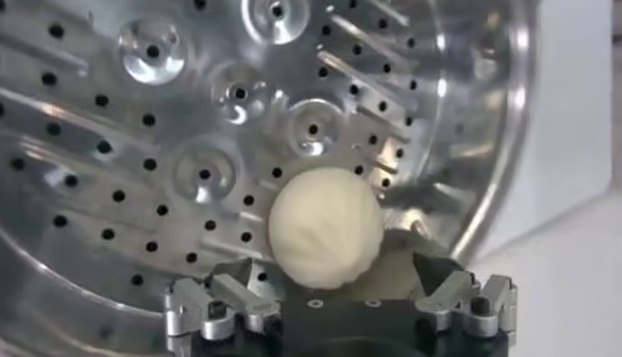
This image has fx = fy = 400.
The spot at (432, 130) — depth? Roughly is fine.
27 centimeters.
camera to the spot at (450, 63) distance pls
Roughly is fine.
25 centimeters.
How far is it from the spot at (438, 337) over to the spot at (441, 15)? Roughly is fine.
19 centimeters.
Checking: how far is the spot at (603, 124) from my camera right now? Roughly is fine.
56 centimeters.
